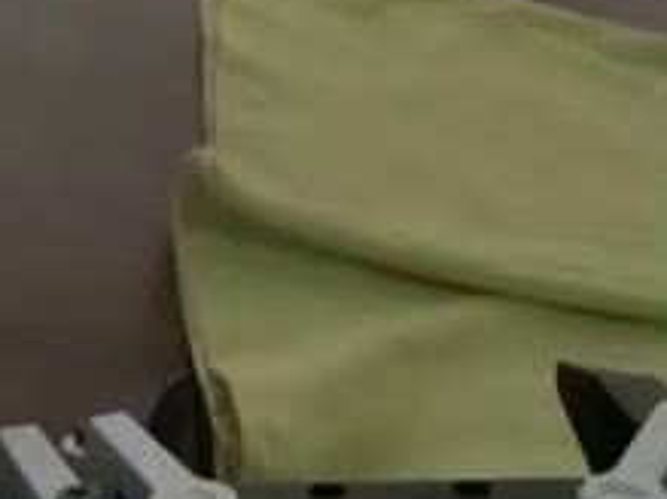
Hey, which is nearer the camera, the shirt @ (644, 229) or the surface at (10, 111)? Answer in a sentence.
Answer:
Of the shirt @ (644, 229) and the surface at (10, 111), nearest the camera position is the surface at (10, 111).
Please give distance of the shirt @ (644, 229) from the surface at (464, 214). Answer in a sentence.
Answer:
Measured point to point, the shirt @ (644, 229) and the surface at (464, 214) are 8.0 cm apart.
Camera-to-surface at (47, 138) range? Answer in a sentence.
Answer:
The picture puts the surface at (47, 138) at a depth of 34.1 cm.
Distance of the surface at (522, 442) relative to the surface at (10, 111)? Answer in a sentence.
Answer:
Measured in 3D, the distance from the surface at (10, 111) to the surface at (522, 442) is 20.2 cm.
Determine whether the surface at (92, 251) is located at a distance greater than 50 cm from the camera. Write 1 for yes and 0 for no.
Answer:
0
